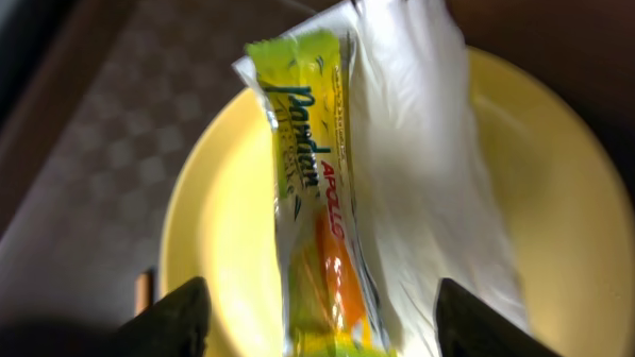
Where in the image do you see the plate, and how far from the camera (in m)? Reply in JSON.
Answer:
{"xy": [227, 237], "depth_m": 0.158}

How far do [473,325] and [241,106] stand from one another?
115 millimetres

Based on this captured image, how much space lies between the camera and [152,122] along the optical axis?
6.51 inches

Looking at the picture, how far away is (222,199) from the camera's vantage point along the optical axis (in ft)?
0.51

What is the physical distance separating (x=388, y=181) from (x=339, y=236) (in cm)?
2.9

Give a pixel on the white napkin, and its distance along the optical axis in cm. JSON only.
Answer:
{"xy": [428, 184], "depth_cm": 12.9}

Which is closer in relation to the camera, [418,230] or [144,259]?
[418,230]

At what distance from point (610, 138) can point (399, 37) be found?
118 mm

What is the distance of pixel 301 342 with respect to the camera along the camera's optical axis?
136 millimetres

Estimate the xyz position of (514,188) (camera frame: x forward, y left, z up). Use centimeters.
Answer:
(15.5, -8.9, -0.5)

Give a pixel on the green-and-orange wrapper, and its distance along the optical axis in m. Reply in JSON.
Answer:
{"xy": [321, 206], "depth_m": 0.138}

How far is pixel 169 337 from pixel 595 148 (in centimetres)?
16.4

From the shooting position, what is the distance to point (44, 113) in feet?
0.54

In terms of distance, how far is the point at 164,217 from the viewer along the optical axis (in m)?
0.16

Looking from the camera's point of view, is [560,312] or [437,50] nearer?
[437,50]

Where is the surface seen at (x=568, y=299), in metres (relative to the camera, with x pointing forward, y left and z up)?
(0.144, -0.107, -0.051)

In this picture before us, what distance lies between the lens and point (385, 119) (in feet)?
0.42

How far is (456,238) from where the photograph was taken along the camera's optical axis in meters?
0.14

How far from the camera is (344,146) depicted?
12.8 cm
